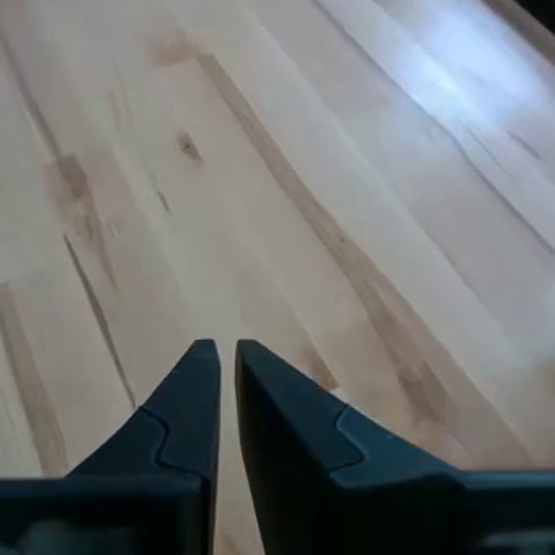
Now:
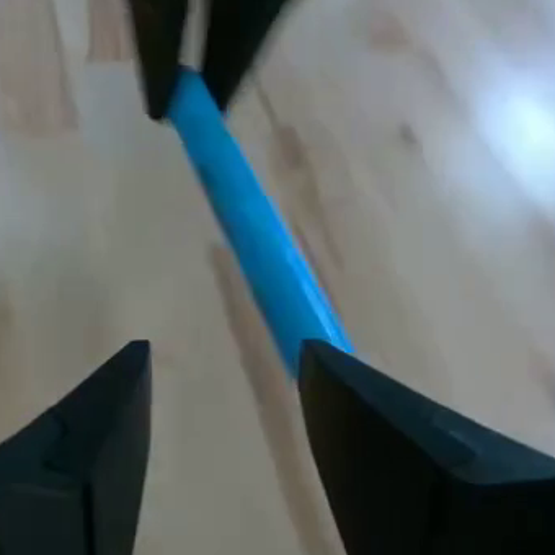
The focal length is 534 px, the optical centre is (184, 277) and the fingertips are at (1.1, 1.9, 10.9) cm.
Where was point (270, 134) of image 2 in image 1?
[51, 165]
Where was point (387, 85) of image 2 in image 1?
[167, 99]
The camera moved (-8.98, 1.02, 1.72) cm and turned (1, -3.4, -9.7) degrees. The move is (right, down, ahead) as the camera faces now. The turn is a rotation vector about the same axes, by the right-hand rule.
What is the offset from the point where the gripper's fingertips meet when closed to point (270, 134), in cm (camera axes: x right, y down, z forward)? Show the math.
In image 1: (51, 165)
Lens distortion: small
Corrected for the turn = (51, 165) rotated by (-1, 3.4, 9.7) degrees = (104, 158)
Disparity in x = 104 - 270 = -166 px
Pixels from centre = 104 - 184 = -80 px
Depth = (focal length * move right - pixels from centre * move ahead) / disparity = (534 * (-8.98) - (-80) * 1.72) / (-166) = (-4795.32 - (-137.6)) / (-166) = -4657.72 / (-166) = 28.1 cm
Right of the camera = (x - centre x) * depth / focal length = (270 - 184) * 28.1 / 534 = 4.5 cm
Down from the camera = (y - centre y) * depth / focal length = (134 - 277) * 28.1 / 534 = -7.5 cm
Offset = (right, down, depth) - fingertips = (4.5, -7.5, 28.1) - (1.1, 1.9, 10.9) = (3.4, -9.4, 17.2) cm
Would closing now pinch that exact spot? no
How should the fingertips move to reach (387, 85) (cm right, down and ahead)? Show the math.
In image 1: (167, 99)
Lens distortion: small
Corrected for the turn = (167, 99) rotated by (-1, 3.4, 9.7) degrees = (228, 111)
Disparity in x = 228 - 387 = -159 px
Pixels from centre = 228 - 184 = 44 px
Depth = (focal length * move right - pixels from centre * move ahead) / disparity = (534 * (-8.98) - 44 * 1.72) / (-159) = (-4795.32 - 75.68) / (-159) = -4871 / (-159) = 30.6 cm
Right of the camera = (x - centre x) * depth / focal length = (387 - 184) * 30.6 / 534 = 11.6 cm
Down from the camera = (y - centre y) * depth / focal length = (85 - 277) * 30.6 / 534 = -11.0 cm
Offset = (right, down, depth) - fingertips = (11.6, -11.0, 30.6) - (1.1, 1.9, 10.9) = (10.5, -12.9, 19.7) cm
Would closing now pinch that exact spot? no
